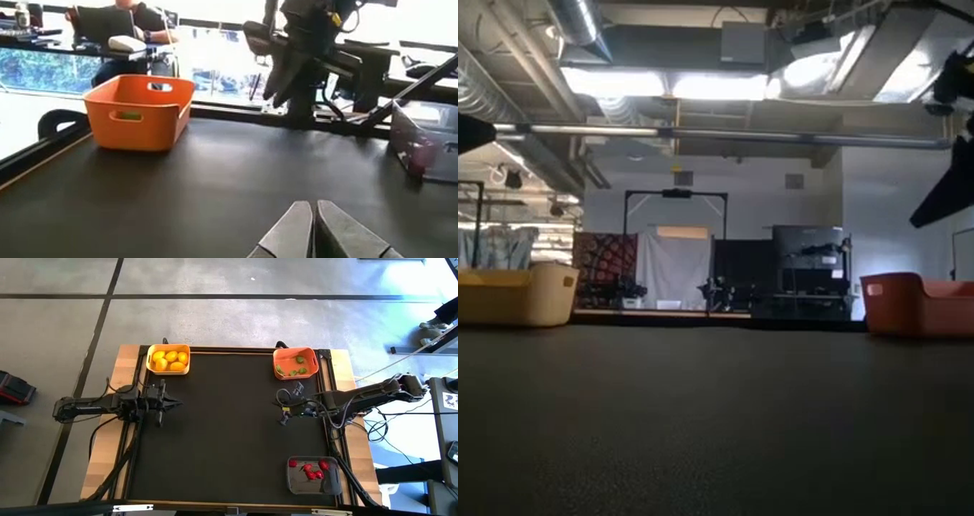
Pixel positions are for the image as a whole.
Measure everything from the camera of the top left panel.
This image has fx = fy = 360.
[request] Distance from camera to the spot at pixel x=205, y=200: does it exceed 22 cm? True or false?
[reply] true
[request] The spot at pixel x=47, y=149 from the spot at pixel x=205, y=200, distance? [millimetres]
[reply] about 263 mm
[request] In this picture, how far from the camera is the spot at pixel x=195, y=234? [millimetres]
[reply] about 381 mm
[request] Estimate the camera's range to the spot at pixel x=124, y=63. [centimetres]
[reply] about 241 cm
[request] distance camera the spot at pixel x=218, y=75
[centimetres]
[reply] about 314 cm
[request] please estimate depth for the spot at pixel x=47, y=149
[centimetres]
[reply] about 56 cm
